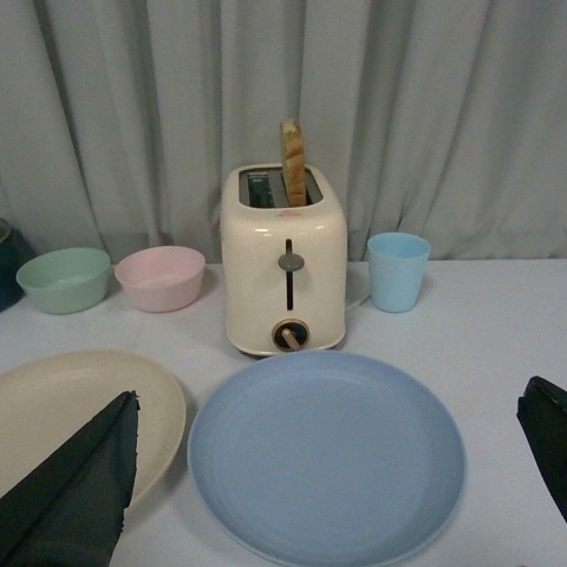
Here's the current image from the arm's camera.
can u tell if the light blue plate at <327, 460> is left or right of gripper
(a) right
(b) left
a

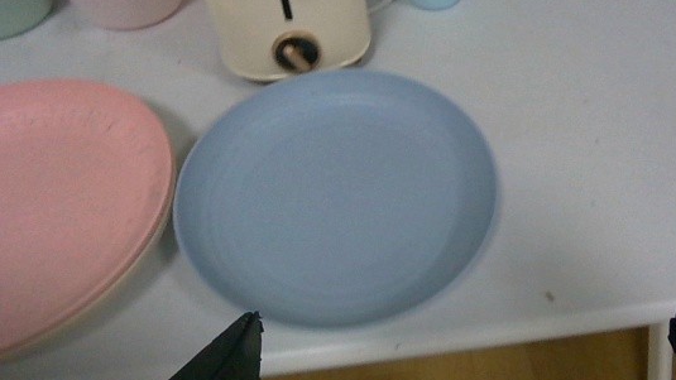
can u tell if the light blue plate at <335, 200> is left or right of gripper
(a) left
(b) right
a

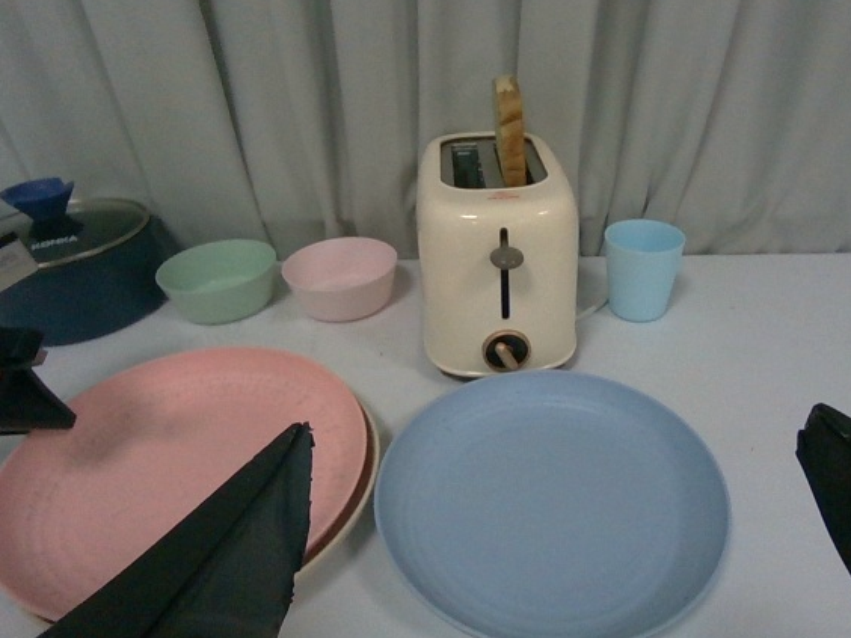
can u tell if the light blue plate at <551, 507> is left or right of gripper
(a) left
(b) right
b

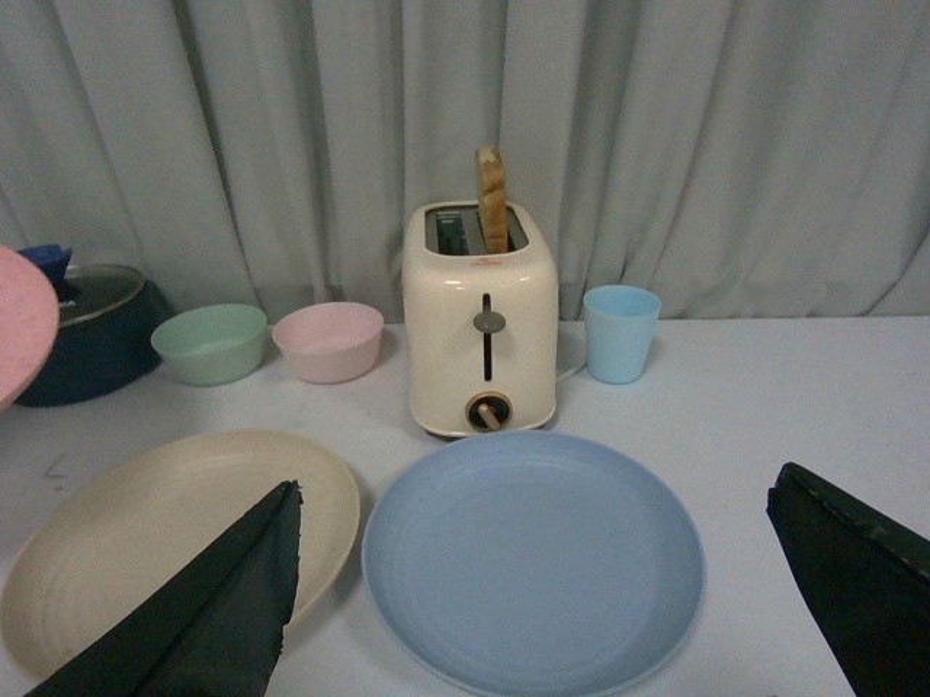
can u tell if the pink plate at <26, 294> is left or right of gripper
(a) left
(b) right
a

